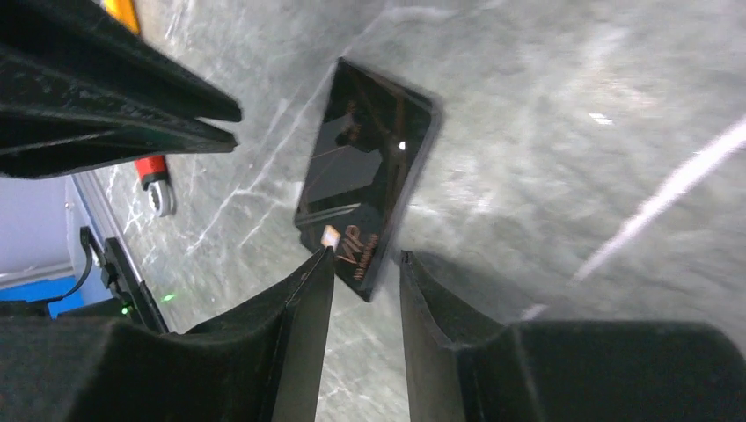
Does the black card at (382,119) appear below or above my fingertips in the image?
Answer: above
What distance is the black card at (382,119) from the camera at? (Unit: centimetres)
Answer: 14.7 centimeters
